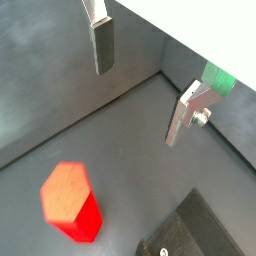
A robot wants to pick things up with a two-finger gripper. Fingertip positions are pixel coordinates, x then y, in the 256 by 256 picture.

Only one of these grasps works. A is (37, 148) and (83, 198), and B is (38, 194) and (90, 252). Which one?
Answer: B

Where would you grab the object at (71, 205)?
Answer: [[46, 235], [96, 175]]

